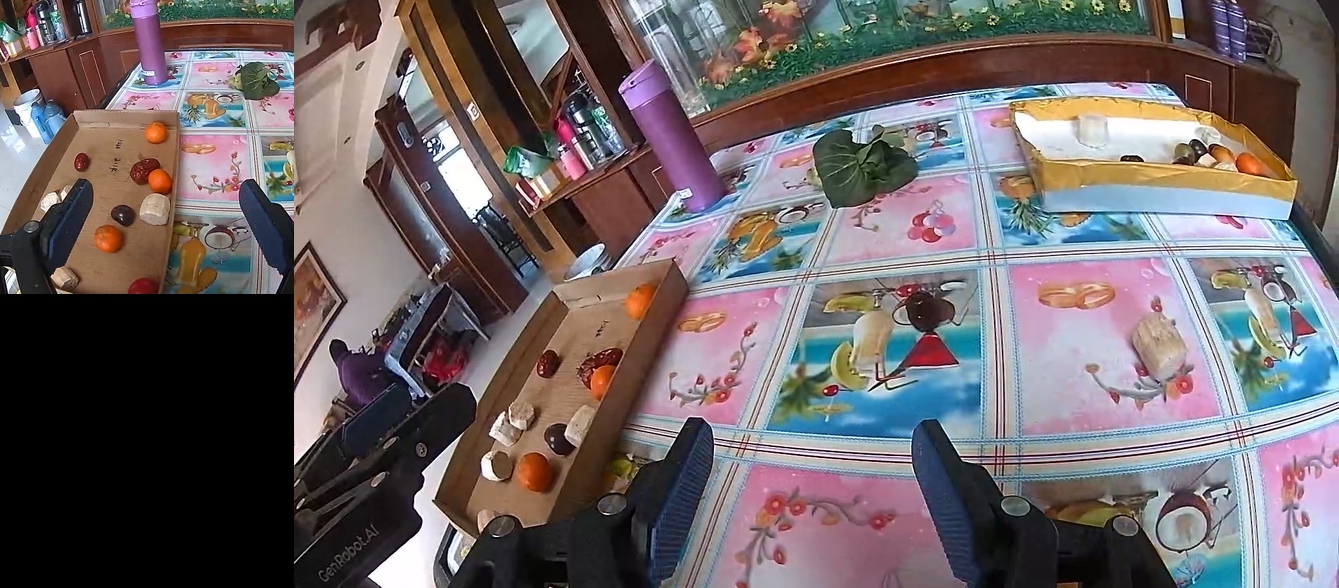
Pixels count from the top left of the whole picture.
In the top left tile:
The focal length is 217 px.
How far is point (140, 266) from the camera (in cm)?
19.5
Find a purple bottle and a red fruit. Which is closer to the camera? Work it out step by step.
Purple bottle: pixel (148, 40), depth ~ 47.4 cm
Red fruit: pixel (144, 291), depth ~ 15.2 cm
Compare the depths: 15.2 < 47.4
Answer: red fruit
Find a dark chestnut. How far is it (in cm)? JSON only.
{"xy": [122, 214], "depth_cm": 23.0}
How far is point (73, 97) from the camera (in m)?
1.544
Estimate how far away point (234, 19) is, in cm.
115.4
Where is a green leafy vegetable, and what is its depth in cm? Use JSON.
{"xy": [256, 82], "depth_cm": 42.2}
